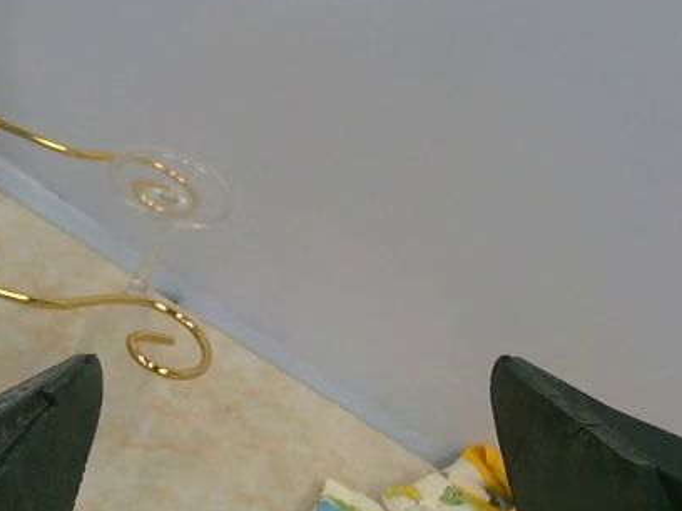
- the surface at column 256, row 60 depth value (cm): 56.2
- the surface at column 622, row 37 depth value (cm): 49.2
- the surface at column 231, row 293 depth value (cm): 68.4
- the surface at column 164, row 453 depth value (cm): 53.0
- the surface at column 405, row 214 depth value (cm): 59.8
